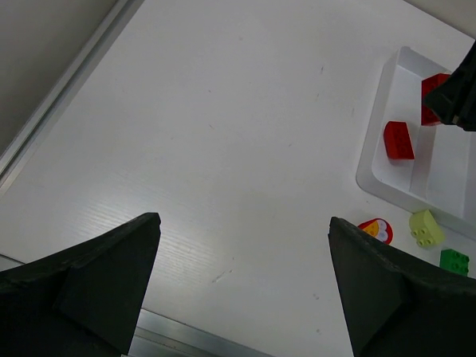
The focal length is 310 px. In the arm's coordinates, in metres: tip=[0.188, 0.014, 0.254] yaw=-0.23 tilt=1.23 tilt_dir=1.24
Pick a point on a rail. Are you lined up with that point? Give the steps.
Rail: at (64, 89)
Where the gripper would land if lowered vertically: (196, 267)
Error right in the picture ≈ -0.190 m
Error up in the picture ≈ 0.226 m
Picture right, in the arm's axes = (cos(yaw), sin(yaw)) = (cos(-0.23), sin(-0.23)) = (0.974, -0.228)
Picture up, in the arm's axes = (-sin(yaw), cos(yaw)) = (0.228, 0.974)
Move = error right · picture right + error up · picture up = -0.190 · (0.974, -0.228) + 0.226 · (0.228, 0.974) = (-0.134, 0.263) m
New position = tip + move = (0.188, 0.014) + (-0.134, 0.263) = (0.054, 0.277) m
Length of the move = √((-0.134)² + 0.263²) = 0.295 m
Lined up (within 0.02 m)? 0.295 ≥ 0.02, so no
